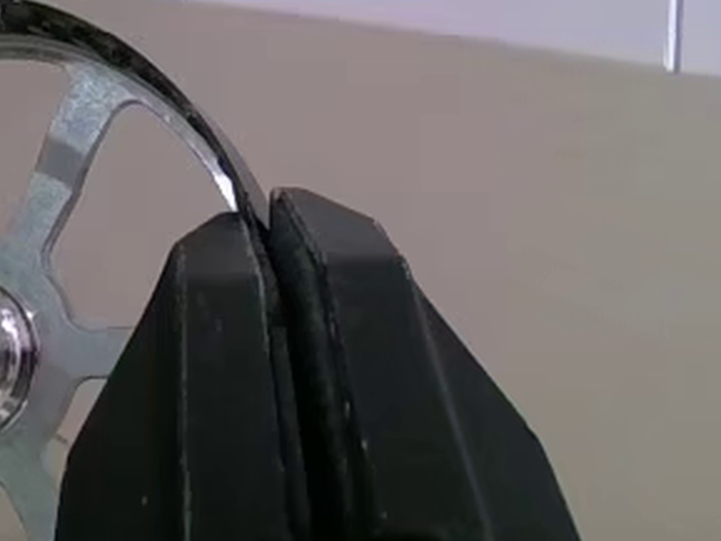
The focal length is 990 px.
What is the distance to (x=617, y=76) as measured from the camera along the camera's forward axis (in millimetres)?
518

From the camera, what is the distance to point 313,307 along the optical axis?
0.245 ft

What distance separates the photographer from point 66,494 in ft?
0.206

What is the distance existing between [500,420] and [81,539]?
0.029 metres

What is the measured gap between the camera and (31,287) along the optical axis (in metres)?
0.102

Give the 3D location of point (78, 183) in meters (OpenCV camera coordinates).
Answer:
(-0.030, -0.009, 0.102)

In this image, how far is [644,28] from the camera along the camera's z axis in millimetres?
532

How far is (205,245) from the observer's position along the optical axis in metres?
0.082

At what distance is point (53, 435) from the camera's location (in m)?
0.103

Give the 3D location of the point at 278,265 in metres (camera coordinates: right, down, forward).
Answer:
(-0.007, 0.000, 0.085)

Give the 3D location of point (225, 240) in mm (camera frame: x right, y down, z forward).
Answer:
(-11, -2, 83)

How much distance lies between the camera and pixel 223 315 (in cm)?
7.2

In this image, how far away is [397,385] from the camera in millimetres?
68
